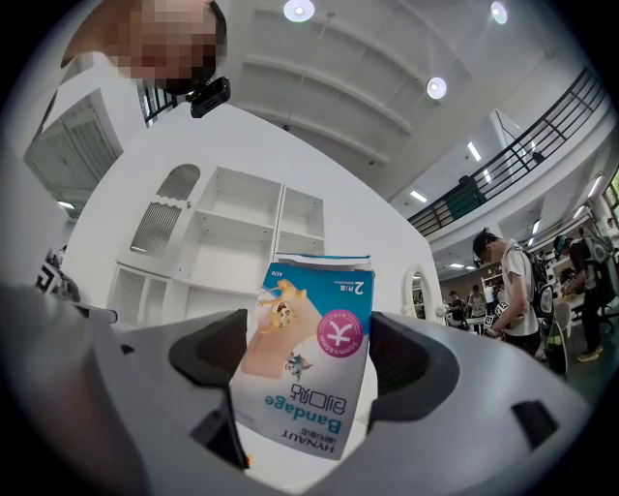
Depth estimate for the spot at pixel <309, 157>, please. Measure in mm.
1504 millimetres.
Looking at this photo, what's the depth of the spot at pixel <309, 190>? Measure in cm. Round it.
126 centimetres.
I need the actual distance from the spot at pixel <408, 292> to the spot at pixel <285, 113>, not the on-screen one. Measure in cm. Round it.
523 centimetres.
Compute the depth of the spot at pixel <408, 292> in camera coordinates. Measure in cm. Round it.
118 centimetres.
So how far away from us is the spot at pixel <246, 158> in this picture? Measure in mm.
1122 millimetres.
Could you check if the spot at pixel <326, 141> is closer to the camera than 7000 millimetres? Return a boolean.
True
